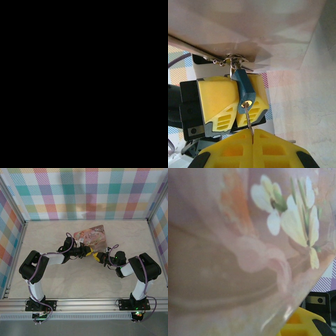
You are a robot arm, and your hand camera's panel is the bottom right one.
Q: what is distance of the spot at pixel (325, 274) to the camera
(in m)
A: Maybe 0.609 metres.
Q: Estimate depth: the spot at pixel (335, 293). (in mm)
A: Depth: 218 millimetres.
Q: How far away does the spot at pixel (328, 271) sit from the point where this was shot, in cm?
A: I'd say 60.2 centimetres.
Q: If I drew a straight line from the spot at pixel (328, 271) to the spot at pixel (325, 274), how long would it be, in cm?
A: About 1.7 centimetres apart.
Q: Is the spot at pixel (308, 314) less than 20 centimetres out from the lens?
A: Yes.
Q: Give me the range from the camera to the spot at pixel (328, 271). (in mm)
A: Close to 603 millimetres.
